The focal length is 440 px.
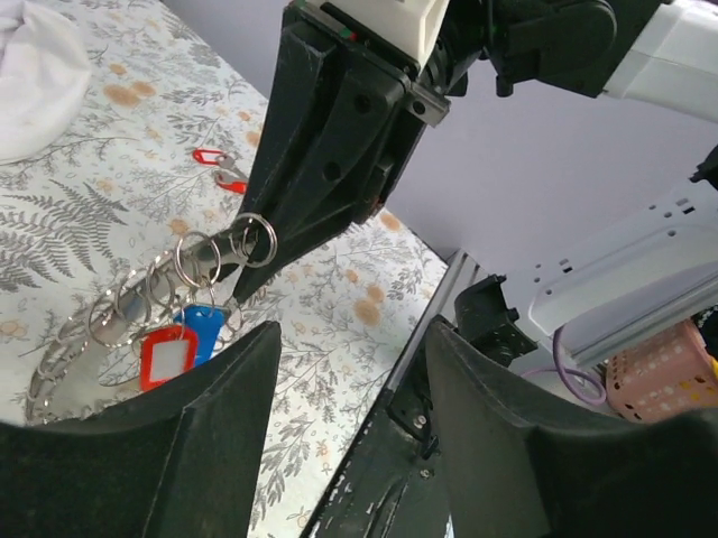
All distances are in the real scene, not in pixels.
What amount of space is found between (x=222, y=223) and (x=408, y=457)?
0.33m

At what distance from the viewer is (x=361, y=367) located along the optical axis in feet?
1.61

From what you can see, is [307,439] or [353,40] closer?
[353,40]

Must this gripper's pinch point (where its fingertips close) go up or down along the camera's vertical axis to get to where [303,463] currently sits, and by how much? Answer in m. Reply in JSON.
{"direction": "down", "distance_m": 0.147}

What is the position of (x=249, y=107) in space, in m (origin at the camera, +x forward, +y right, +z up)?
(0.686, -0.177, 0.265)

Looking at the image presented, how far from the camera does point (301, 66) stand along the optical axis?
0.17 meters

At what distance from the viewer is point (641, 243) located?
1.210 ft

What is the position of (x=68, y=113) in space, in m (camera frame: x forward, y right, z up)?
(0.440, -0.299, 0.165)

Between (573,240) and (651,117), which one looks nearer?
(651,117)

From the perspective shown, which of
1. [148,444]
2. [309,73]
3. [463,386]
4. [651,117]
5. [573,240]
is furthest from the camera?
[573,240]

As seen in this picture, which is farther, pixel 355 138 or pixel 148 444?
pixel 355 138

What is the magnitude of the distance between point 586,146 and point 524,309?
1.220 ft

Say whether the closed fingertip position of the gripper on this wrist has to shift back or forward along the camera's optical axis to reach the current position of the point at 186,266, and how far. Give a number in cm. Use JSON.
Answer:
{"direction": "forward", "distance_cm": 2.1}

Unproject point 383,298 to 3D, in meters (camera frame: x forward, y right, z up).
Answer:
(0.586, 0.029, -0.032)

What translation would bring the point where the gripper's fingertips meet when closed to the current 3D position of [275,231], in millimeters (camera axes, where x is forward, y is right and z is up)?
(53, -36, 39)

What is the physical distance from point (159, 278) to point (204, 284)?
2.0cm

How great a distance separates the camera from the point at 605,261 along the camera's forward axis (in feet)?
1.26

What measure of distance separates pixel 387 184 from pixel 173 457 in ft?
0.62

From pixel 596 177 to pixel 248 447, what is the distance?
2.308 ft

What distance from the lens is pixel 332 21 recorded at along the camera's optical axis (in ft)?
0.58

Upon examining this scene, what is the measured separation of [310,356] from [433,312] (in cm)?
23.8

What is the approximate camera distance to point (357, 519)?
0.38 meters

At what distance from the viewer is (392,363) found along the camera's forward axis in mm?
522

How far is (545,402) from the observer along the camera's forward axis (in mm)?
81

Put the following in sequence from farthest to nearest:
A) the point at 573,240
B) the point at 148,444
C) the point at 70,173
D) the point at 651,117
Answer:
the point at 573,240 > the point at 651,117 > the point at 70,173 > the point at 148,444

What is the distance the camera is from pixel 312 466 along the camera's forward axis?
1.265ft

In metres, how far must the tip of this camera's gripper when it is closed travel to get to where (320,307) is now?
0.36
